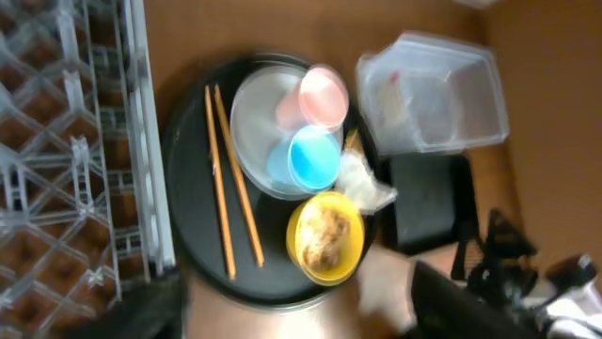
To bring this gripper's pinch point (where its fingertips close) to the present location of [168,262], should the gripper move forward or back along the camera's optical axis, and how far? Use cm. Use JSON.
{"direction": "forward", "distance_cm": 16.5}

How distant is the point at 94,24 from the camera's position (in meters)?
0.330

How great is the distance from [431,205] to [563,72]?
0.493 meters

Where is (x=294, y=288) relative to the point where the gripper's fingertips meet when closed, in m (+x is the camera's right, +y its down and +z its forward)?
(-0.009, 0.135, 0.339)

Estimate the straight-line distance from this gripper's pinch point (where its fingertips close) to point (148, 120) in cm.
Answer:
23.0

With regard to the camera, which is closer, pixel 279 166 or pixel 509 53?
pixel 279 166

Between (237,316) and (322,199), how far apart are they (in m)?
0.191

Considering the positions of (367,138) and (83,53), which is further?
(367,138)

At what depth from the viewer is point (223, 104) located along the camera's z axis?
40.6cm

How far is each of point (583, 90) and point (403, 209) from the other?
54.6 centimetres

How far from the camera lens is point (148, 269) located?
0.325 meters

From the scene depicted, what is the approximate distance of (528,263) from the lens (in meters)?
0.418

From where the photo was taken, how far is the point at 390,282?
0.549 m

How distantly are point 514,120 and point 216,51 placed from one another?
823mm

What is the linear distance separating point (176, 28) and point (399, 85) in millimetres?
333

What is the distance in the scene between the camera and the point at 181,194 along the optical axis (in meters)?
0.366

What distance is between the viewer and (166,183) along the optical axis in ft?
1.167

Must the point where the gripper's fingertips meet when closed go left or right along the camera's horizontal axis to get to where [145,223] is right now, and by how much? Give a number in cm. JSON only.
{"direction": "left", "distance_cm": 15.7}

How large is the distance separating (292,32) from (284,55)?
70mm

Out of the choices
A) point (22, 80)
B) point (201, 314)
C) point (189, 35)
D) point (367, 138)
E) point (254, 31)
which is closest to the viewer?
point (22, 80)

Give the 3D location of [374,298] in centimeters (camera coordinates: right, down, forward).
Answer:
(12.6, 21.9, 52.3)

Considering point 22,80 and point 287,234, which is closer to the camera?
point 22,80

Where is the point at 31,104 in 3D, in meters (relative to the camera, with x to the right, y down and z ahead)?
(-0.265, -0.064, 0.297)

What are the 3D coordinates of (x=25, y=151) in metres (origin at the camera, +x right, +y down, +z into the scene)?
(-0.257, -0.018, 0.281)

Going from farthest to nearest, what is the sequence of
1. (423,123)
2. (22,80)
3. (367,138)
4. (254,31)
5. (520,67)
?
(520,67) > (423,123) > (367,138) > (254,31) > (22,80)

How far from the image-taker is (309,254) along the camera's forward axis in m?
0.426

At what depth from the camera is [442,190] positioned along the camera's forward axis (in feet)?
2.161
